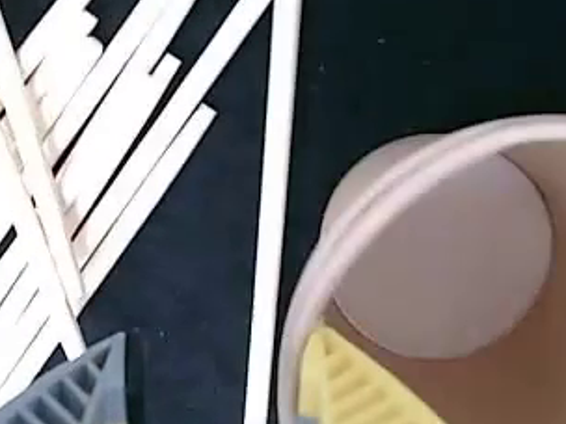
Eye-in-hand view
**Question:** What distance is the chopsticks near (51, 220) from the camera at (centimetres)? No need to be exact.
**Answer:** 20 cm

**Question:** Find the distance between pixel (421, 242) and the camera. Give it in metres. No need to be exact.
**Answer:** 0.20 m

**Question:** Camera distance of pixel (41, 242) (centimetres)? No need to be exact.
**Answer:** 20 cm

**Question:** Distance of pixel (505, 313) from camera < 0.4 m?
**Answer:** Yes

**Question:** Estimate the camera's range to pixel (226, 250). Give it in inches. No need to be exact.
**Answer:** 8 in

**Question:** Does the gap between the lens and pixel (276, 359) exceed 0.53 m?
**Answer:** No

